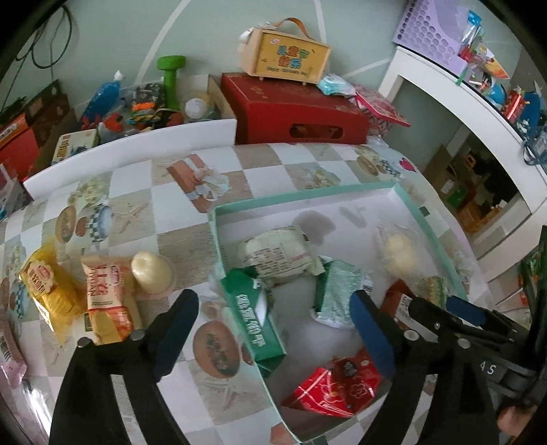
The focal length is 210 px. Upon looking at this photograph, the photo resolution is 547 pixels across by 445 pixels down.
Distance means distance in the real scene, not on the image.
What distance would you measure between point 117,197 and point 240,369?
236mm

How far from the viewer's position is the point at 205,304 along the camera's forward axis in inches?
7.02

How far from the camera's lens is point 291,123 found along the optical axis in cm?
37.7

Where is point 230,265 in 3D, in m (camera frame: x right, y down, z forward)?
(-0.040, 0.028, 0.196)

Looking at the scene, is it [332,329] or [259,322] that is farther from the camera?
[332,329]

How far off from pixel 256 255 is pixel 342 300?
0.288 feet

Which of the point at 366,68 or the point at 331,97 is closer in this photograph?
the point at 331,97

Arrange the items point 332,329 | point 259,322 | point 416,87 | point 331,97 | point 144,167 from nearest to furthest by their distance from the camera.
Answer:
point 259,322
point 332,329
point 144,167
point 331,97
point 416,87

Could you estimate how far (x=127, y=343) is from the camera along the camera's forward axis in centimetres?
6.1

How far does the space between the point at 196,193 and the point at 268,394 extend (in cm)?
22.0

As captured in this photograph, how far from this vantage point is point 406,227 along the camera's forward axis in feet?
0.922

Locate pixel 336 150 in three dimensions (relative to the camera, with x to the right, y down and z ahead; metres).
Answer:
(0.117, -0.155, 0.350)

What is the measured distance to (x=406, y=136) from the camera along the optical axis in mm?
938

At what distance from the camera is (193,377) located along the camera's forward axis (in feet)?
0.458

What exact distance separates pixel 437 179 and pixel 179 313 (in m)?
1.735

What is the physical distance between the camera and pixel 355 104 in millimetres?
471

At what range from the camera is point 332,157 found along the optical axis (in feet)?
1.091
